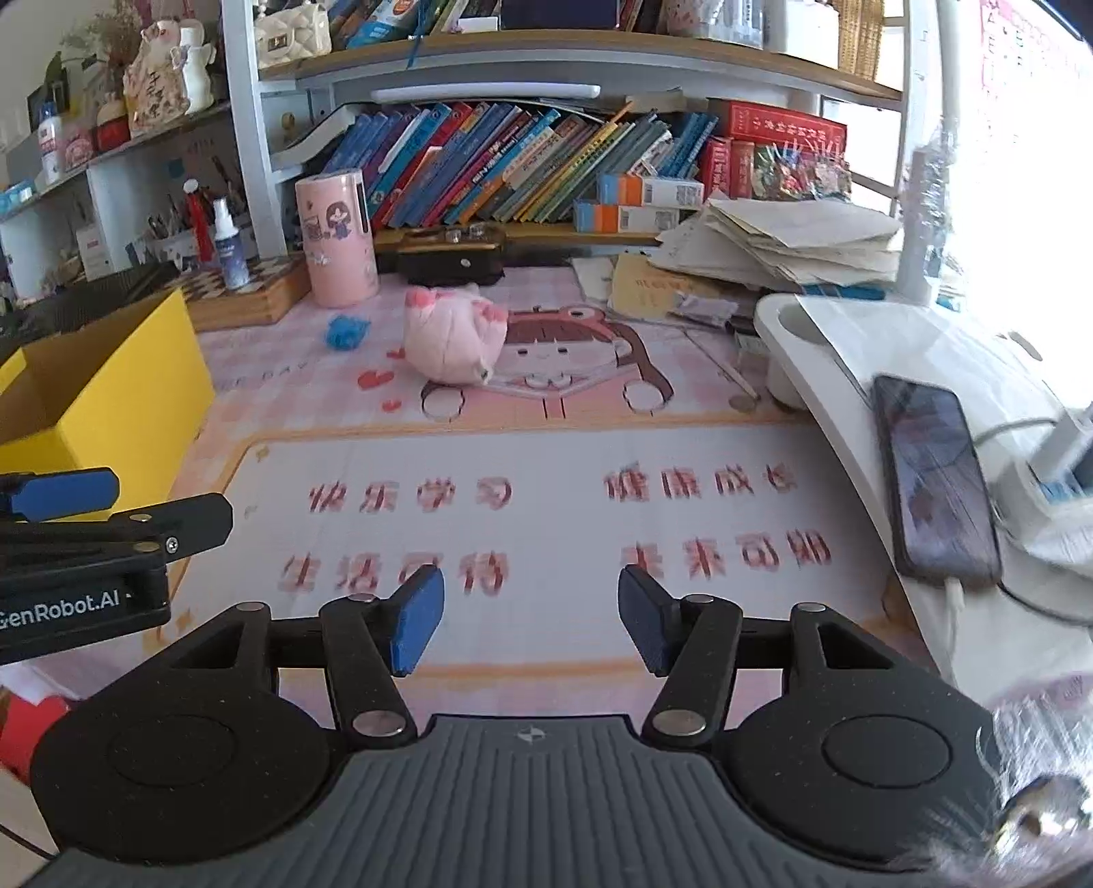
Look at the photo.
Suppose the robot is aiming for the small blue toy at <347, 331> but is positioned above the phone at <943, 516> by mistake. To fix this, should it move right or left?
Answer:
left
Pulling a blind down over this picture from the top, which disappears first: the phone at <943, 516> or the pink plush toy at <457, 331>?
Answer:
the pink plush toy
Would a robot be mistaken if it reported that the phone at <943, 516> appears left of the pink plush toy at <457, 331> in the camera image?
Answer:
yes
Relative to the pink plush toy at <457, 331>, does the phone at <943, 516> belong to the background or the foreground of the shot?
Answer:
the foreground
If the lens is focused on the pink plush toy at <457, 331>, should I tell the photographer to turn the focus farther or nearer to sharpen the phone at <943, 516>?
Answer:
nearer
